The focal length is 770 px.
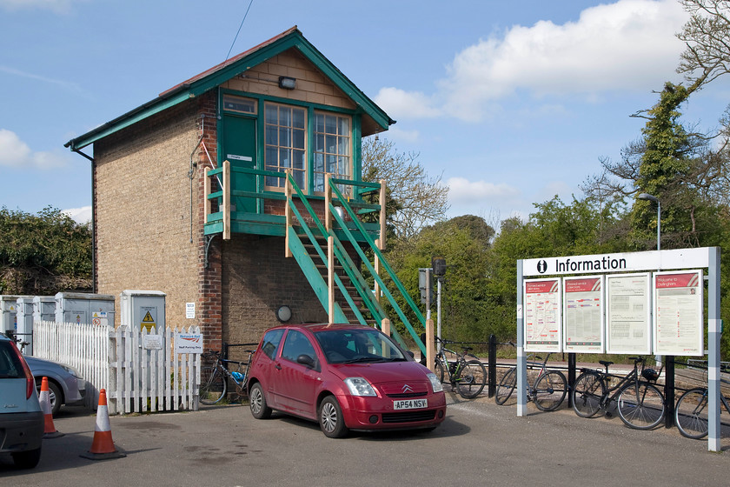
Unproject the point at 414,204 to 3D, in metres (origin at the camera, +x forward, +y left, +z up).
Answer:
(43.28, -2.79, 2.16)

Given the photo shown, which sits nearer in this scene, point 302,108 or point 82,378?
point 82,378

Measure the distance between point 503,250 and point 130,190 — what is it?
92.5 feet

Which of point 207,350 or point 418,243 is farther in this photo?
point 418,243

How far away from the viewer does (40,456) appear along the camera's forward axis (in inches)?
336

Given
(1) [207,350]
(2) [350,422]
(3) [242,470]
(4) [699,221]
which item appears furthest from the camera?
(4) [699,221]

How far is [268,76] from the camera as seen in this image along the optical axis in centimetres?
1711

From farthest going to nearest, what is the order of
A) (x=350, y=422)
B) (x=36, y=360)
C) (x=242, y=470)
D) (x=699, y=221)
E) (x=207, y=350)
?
(x=699, y=221)
(x=207, y=350)
(x=36, y=360)
(x=350, y=422)
(x=242, y=470)

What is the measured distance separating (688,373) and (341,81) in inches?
388

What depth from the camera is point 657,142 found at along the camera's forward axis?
1492 inches

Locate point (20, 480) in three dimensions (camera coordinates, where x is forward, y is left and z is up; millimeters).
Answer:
(7738, 3444, -2367)

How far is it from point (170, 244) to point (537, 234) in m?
30.0

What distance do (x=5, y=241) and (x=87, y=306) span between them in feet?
42.2

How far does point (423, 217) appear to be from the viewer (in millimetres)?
43875

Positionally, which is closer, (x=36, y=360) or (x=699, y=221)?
(x=36, y=360)

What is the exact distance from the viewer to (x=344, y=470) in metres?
8.37

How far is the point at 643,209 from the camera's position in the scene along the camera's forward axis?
3784 cm

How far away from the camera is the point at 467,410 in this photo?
1322 centimetres

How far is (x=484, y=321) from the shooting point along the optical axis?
36.7 m

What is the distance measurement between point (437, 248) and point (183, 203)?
26278 millimetres

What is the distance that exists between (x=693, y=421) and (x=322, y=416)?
16.8ft

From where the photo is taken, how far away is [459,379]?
49.0 feet

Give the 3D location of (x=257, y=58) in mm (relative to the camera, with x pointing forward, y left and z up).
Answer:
(16453, 2281, 3925)
